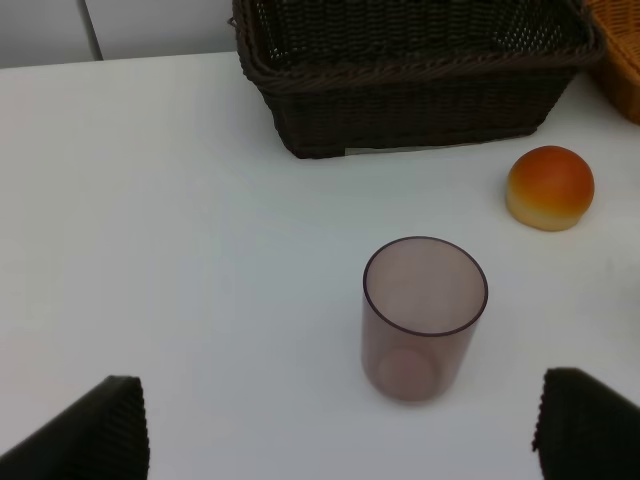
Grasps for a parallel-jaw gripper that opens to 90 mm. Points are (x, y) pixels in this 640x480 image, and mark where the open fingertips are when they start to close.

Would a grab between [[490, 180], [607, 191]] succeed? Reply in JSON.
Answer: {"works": true}

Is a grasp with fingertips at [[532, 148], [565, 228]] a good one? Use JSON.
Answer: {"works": false, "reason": "blocked"}

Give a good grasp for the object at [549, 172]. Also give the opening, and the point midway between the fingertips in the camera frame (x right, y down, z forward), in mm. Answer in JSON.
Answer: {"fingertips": [[493, 184], [605, 198]], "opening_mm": 85, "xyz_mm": [180, -36, 480]}

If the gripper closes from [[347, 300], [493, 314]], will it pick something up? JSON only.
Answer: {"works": true}

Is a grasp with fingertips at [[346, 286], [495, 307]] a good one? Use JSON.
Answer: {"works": true}

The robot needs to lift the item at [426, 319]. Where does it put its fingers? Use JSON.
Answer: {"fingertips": [[344, 290], [497, 328]]}

